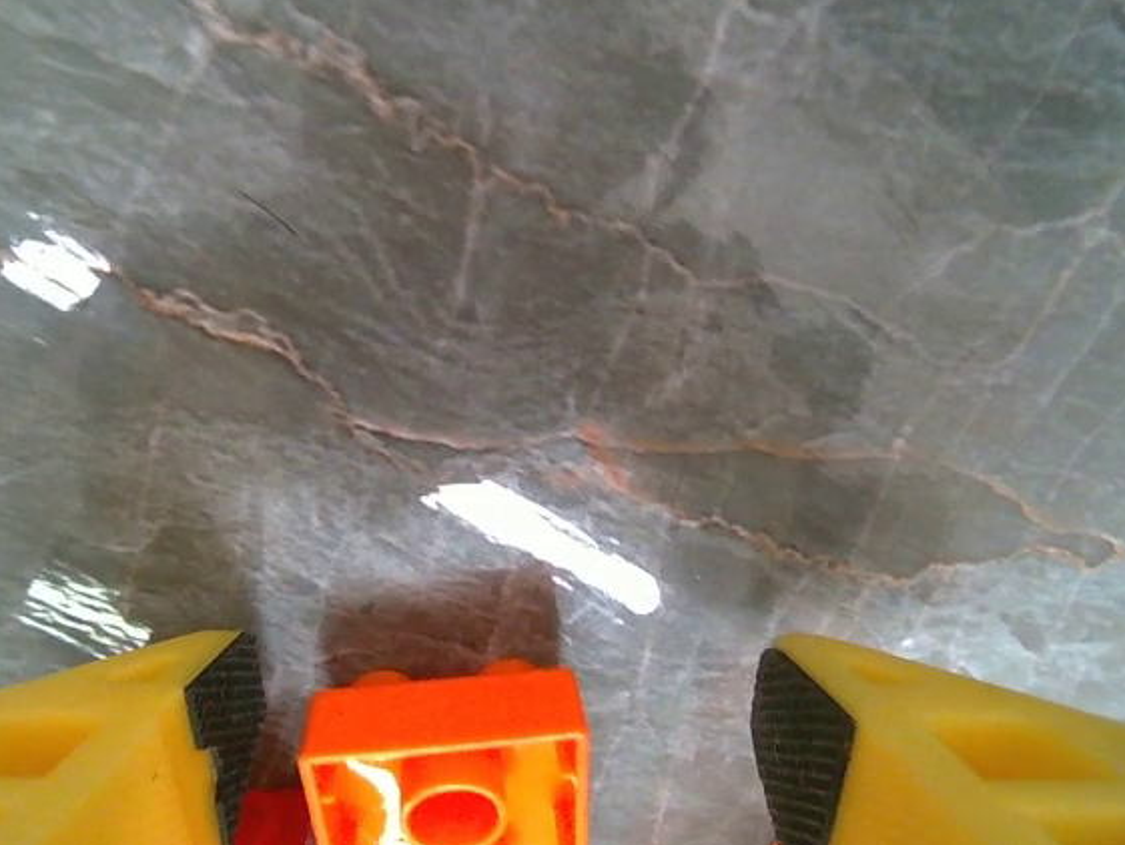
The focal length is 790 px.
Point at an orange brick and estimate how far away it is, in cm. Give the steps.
Position in the image: (446, 771)
Endpoints: (299, 759), (590, 759)
Apparent span = 590 − 299 = 291 px
Physical span ≈ 3.1 cm
Distance = focal length × physical span / apparent span = 790 × 3.1 / 291 = 8.4 cm
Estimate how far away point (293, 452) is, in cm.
8.5
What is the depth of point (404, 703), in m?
0.088
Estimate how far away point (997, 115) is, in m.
0.075
